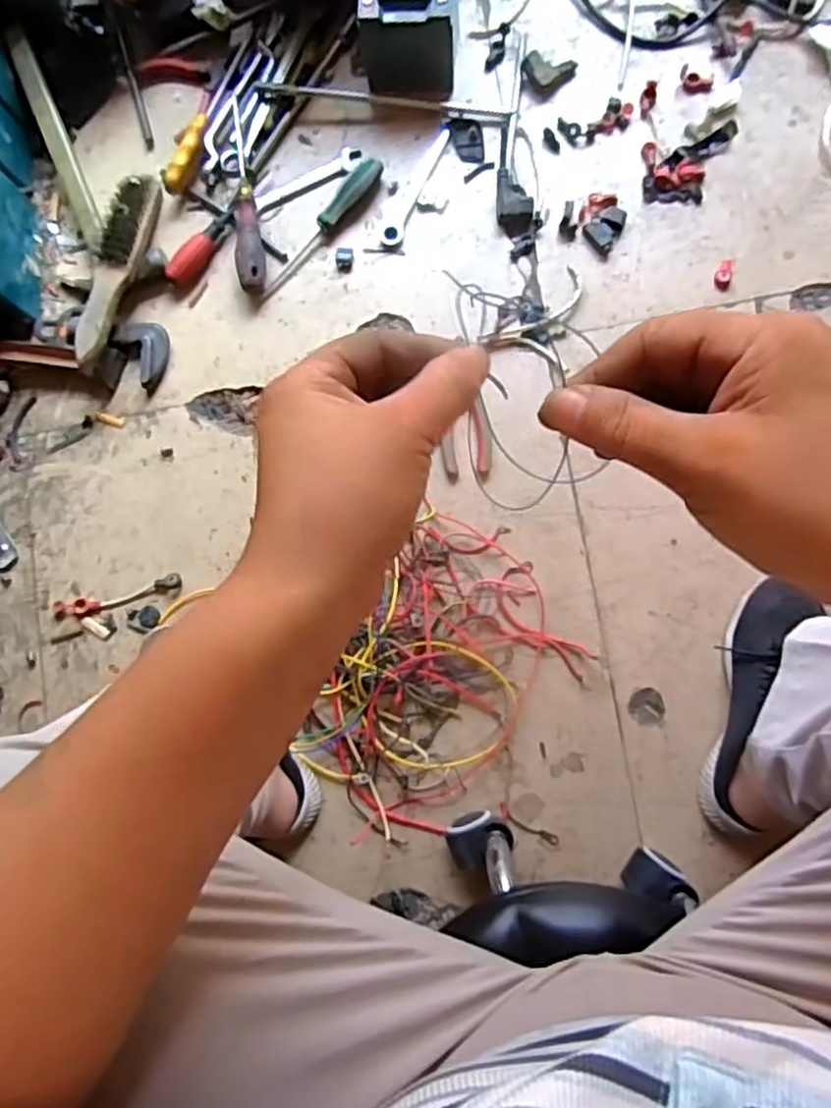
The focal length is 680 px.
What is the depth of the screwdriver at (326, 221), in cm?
76.2
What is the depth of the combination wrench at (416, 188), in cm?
76.5
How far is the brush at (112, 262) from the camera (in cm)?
75.1
